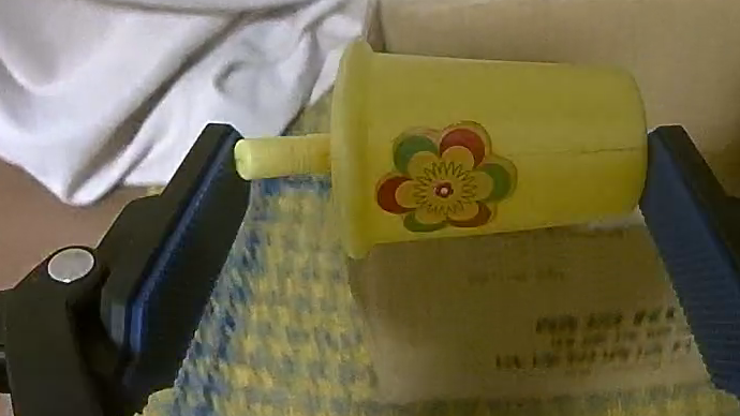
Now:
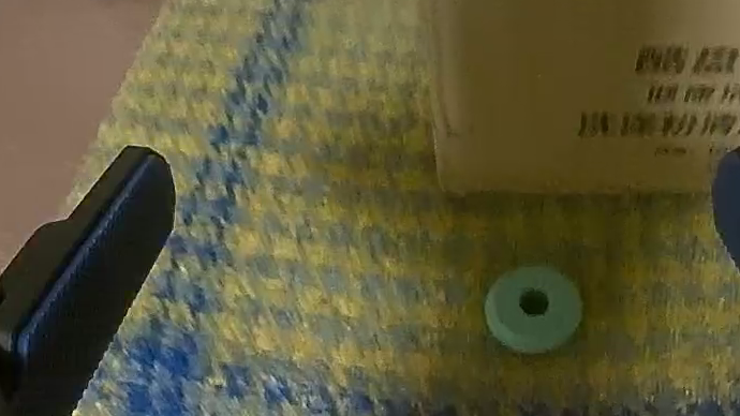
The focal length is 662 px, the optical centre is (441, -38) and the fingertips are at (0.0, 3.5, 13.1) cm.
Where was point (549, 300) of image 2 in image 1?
out of view
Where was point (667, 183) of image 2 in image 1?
[579, 389]
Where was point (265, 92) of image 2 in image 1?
[232, 310]
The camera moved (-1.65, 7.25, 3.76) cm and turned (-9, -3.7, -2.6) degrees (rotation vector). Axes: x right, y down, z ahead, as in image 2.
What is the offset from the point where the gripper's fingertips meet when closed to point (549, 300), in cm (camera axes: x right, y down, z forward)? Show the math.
Match in image 1: out of view, so can't triangulate
Depth by eye ≈ 21.5 cm
Right of the camera ≈ 3.9 cm
Down from the camera ≈ 12.2 cm
Offset = (right, down, depth) − fingertips = (3.9, 12.2, 21.5) − (0.0, 3.5, 13.1) = (3.9, 8.7, 8.4) cm
Between the fingers? no
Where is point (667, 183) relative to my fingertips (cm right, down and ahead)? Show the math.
Match in image 1: (579, 389)
Lens distortion: too large to triangulate
Depth by eye ≈ 24.8 cm
Right of the camera ≈ 9.2 cm
Down from the camera ≈ 9.0 cm
Offset = (right, down, depth) − fingertips = (9.2, 9.0, 24.8) − (0.0, 3.5, 13.1) = (9.2, 5.5, 11.7) cm
Between the fingers? no
